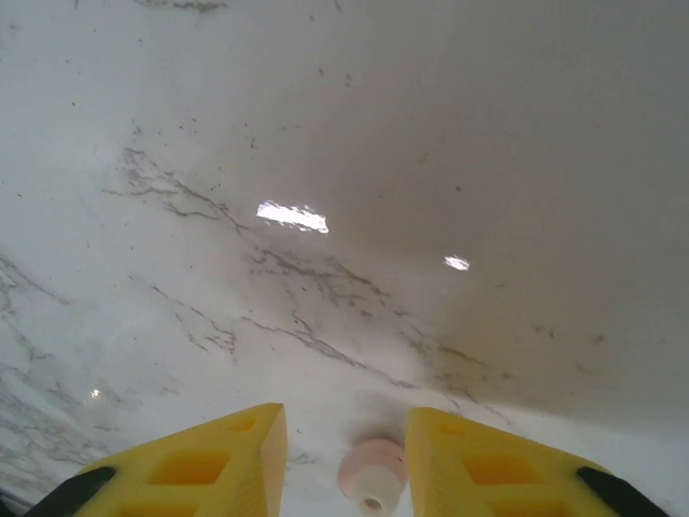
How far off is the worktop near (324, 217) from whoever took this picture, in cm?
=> 8.5 cm
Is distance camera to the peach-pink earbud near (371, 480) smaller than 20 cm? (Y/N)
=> Y
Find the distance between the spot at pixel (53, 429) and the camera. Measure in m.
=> 0.198 m
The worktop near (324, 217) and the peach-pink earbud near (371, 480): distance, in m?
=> 0.068 m
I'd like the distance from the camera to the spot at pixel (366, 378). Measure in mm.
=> 106 mm
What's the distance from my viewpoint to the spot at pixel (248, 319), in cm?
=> 11.0 cm
